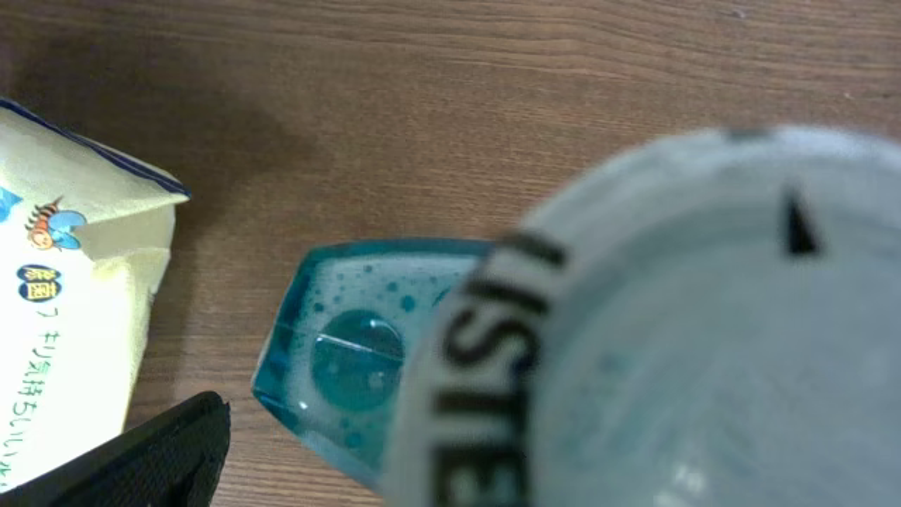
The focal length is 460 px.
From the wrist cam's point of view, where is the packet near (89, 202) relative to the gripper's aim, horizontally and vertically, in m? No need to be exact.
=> 0.12 left, then 0.03 up
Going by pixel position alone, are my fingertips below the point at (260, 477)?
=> no
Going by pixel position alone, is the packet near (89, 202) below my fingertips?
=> no
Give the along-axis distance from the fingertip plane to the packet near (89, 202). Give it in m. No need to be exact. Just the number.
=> 0.07
